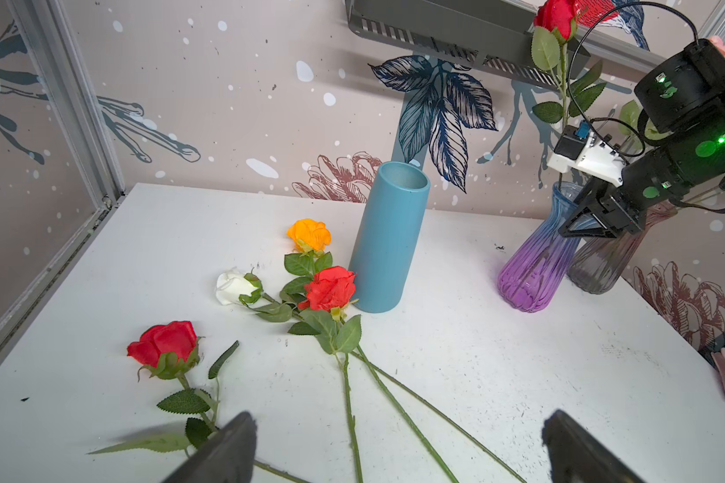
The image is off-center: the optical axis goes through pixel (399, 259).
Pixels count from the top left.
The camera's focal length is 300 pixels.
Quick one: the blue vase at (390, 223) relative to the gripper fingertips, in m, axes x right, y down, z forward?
-0.010, -0.091, 0.290
